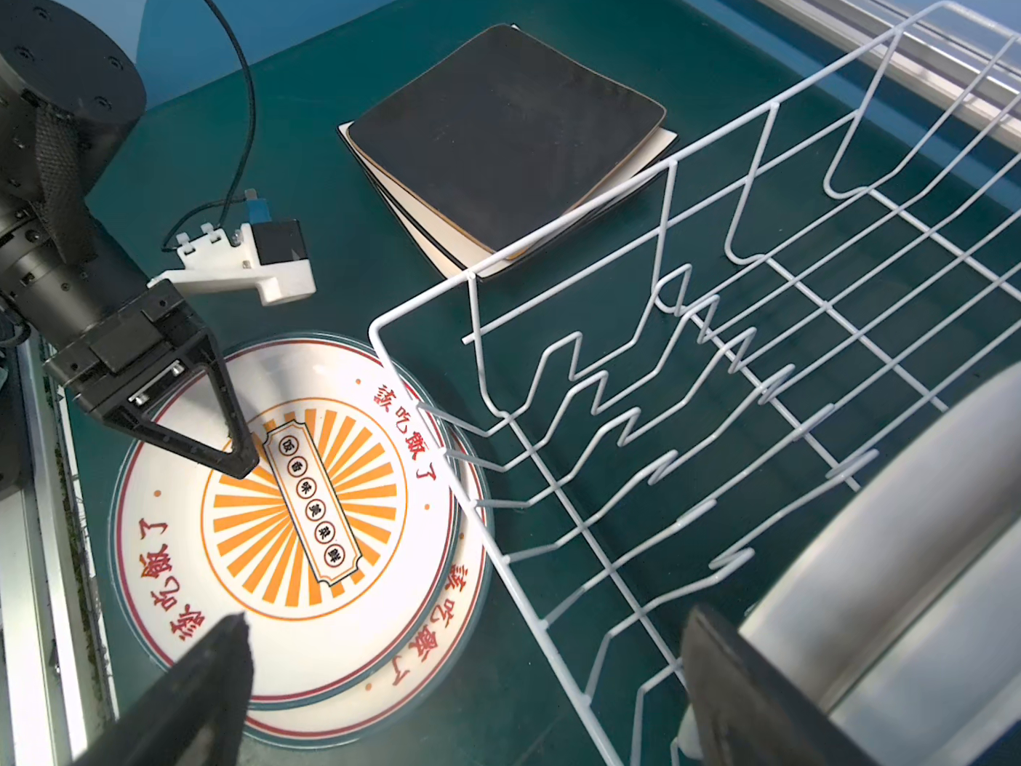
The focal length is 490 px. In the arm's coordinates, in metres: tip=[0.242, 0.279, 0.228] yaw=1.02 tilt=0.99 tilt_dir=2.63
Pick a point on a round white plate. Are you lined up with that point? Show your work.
Round white plate: pixel (314, 545)
Going straight down, the gripper lands at: (474, 647)
Error right in the picture ~ -0.097 m
Error up in the picture ~ 0.052 m
Picture right, in the arm's axes = (cos(yaw), sin(yaw)) = (cos(1.02), sin(1.02)) = (0.523, 0.852)
Picture up, in the arm's axes = (-sin(yaw), cos(yaw)) = (-0.852, 0.523)
Move = error right * picture right + error up * picture up = -0.097 * (0.523, 0.852) + 0.052 * (-0.852, 0.523) = (-0.095, -0.055) m
Goal = tip + move = (0.242, 0.279) + (-0.095, -0.055) = (0.147, 0.224) m
Length of the move = sqrt((-0.095)**2 + (-0.055)**2) = 0.110 m
Lined up (within 0.02 m)? 0.110 >= 0.02, so no
